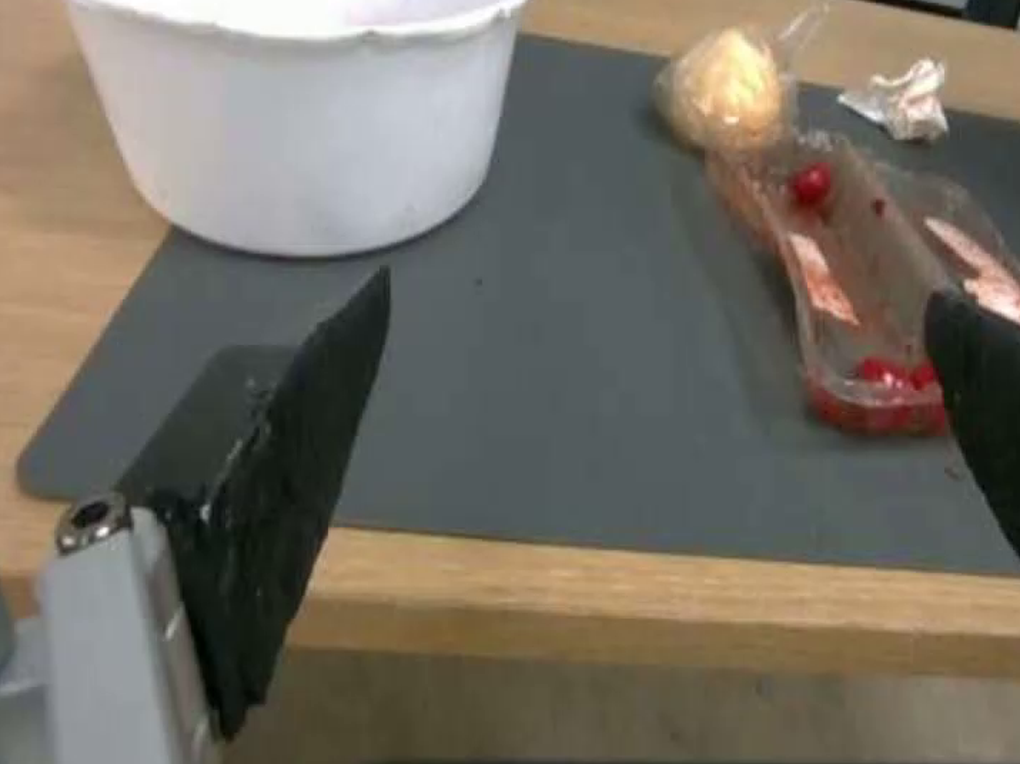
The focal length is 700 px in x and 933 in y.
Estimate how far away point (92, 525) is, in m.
0.07
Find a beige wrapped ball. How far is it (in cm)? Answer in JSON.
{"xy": [725, 84], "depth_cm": 44.7}
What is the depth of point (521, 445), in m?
0.27
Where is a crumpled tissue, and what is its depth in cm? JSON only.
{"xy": [902, 99], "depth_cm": 54.0}
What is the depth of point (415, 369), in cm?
29.0
